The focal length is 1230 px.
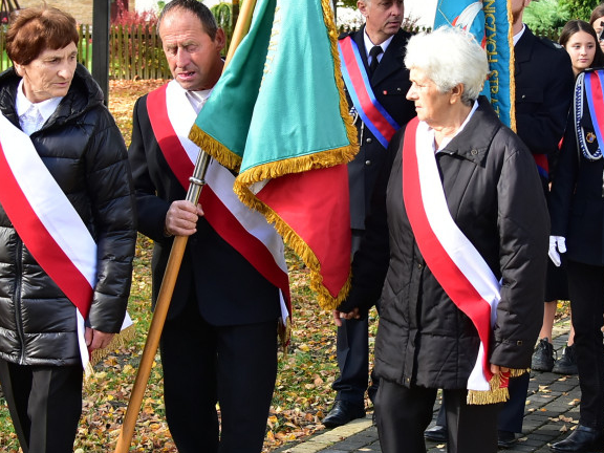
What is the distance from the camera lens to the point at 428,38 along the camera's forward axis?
4593 millimetres

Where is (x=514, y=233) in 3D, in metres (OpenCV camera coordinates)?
(0.77, 0.02, 4.42)

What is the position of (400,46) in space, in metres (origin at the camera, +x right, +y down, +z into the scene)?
(0.53, -0.97, 6.60)

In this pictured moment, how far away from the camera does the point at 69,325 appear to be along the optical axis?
4.69 meters

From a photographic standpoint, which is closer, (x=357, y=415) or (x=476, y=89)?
(x=476, y=89)

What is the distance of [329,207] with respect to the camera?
5009 mm

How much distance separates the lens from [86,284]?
476cm

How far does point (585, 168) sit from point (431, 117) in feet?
7.04

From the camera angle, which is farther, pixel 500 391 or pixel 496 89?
pixel 496 89

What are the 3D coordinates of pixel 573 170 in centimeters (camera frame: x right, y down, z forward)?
(145, -30, 653)

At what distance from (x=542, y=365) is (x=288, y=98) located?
157 inches

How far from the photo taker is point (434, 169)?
4601 mm

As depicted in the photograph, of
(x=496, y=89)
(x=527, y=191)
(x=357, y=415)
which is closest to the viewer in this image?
(x=527, y=191)

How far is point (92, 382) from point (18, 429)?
2.89 metres

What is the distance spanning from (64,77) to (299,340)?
4.84 m

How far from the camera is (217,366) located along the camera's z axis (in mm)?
5078

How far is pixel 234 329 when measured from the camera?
4.96 meters

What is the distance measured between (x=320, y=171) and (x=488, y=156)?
2.58 ft

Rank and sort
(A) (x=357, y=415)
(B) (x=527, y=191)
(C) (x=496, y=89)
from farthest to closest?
(A) (x=357, y=415)
(C) (x=496, y=89)
(B) (x=527, y=191)

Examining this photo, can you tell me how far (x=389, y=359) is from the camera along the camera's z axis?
15.5ft

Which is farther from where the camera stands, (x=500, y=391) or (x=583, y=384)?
(x=583, y=384)

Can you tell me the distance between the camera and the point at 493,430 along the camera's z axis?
4.65 m

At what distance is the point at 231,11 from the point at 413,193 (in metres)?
27.3
